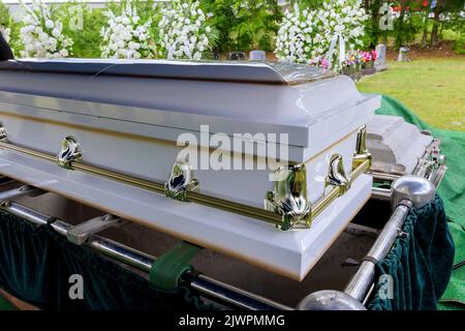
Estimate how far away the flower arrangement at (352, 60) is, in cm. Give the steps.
Edge pixels: (353, 50), (354, 68)
True size ≈ 23.2 cm
Size in the image = √((354 − 353)² + (68 − 50)²) = 18 px
Focal length ≈ 400 px
Depth = focal length × true size / size in the image = 400 × 23.2 / 18 = 515.6 cm
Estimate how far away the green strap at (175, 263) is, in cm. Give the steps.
Edge pixels: (190, 243), (155, 287)
True size ≈ 11.4 cm
Size in the image = √((190 − 155)² + (287 − 243)²) = 56 px
Depth = focal length × true size / size in the image = 400 × 11.4 / 56 = 81.4 cm
